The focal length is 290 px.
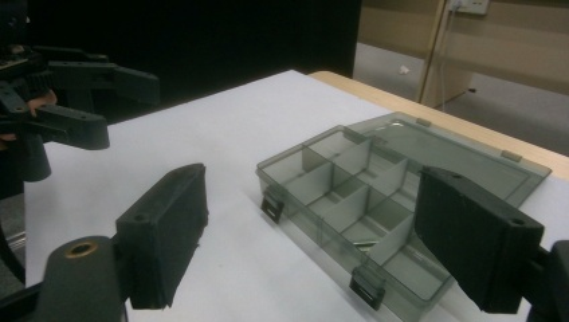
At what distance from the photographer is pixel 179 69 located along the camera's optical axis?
804 millimetres

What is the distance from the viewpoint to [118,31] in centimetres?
68.7

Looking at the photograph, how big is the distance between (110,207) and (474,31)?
5.445 ft

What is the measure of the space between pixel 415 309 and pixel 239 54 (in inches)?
34.27

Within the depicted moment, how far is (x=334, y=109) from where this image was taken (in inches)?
19.34

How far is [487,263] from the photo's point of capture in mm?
69

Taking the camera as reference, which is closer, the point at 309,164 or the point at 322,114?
the point at 309,164

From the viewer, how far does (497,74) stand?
137.5 cm

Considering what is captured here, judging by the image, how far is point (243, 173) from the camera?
362mm

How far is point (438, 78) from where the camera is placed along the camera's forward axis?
163.1 centimetres

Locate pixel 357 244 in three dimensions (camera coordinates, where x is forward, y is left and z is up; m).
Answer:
(0.262, -0.066, -0.075)

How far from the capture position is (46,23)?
600 mm

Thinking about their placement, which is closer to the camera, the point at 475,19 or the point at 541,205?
the point at 541,205

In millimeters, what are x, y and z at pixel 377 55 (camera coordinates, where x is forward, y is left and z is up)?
(2629, -849, 952)

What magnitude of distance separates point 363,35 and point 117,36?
5.194ft

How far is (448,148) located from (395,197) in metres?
0.127

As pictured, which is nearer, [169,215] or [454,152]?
[169,215]
